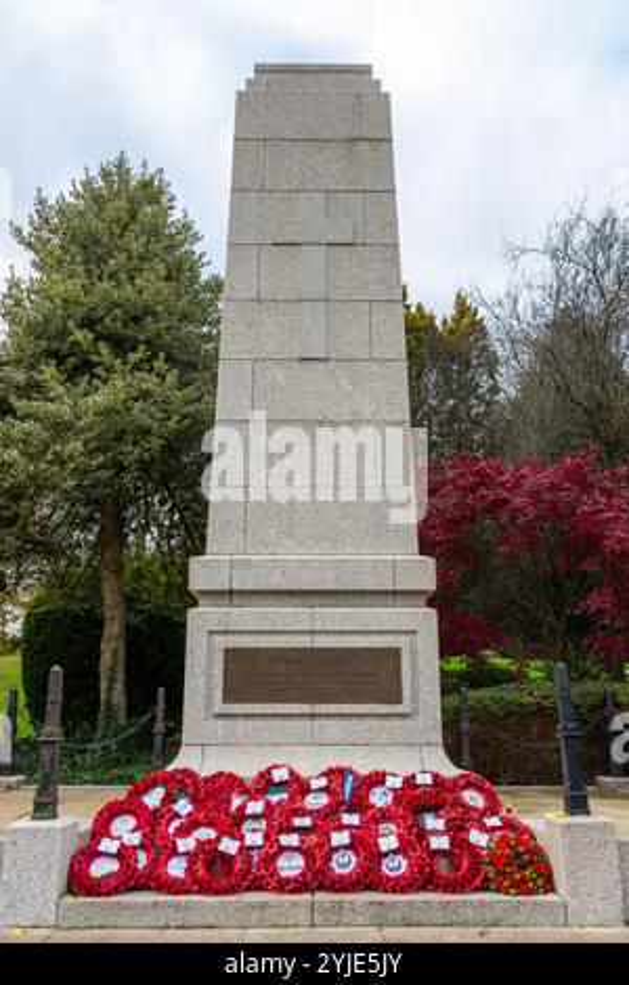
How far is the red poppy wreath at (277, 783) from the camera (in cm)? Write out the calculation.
Edge pixels: (251, 783), (303, 783)
Physical span ~ 35.2 cm
Apparent span = 303 - 251 = 52 px
Focal length ~ 800 px
Distance = focal length * physical span / apparent span = 800 * 35.2 / 52 = 541.5 cm
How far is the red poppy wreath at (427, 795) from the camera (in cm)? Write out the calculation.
Edge pixels: (424, 771), (424, 813)
Physical span ~ 27.8 cm
Apparent span = 813 - 771 = 42 px
Distance = focal length * physical span / apparent span = 800 * 27.8 / 42 = 529.5 cm
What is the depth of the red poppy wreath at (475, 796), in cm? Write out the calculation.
Edge pixels: (448, 779), (501, 801)
Physical span ~ 38.4 cm
Apparent span = sqrt((501 - 448)**2 + (801 - 779)**2) = 57 px
Distance = focal length * physical span / apparent span = 800 * 38.4 / 57 = 538.9 cm
